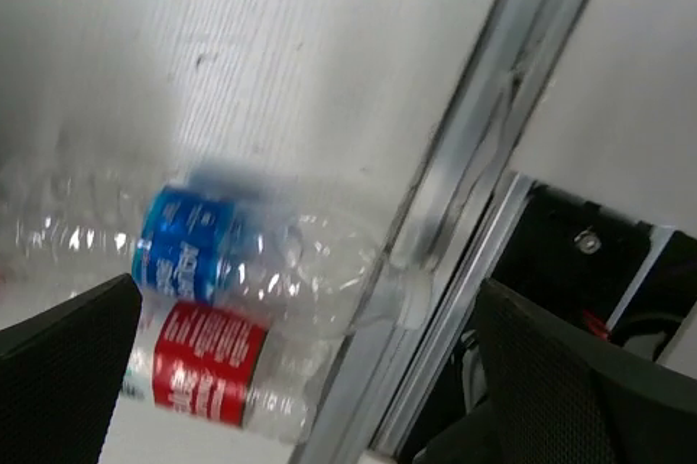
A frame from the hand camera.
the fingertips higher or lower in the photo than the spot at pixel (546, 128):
lower
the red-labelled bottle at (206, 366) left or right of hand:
left
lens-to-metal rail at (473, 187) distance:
31.3cm
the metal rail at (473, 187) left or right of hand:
right
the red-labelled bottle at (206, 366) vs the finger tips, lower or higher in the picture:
lower
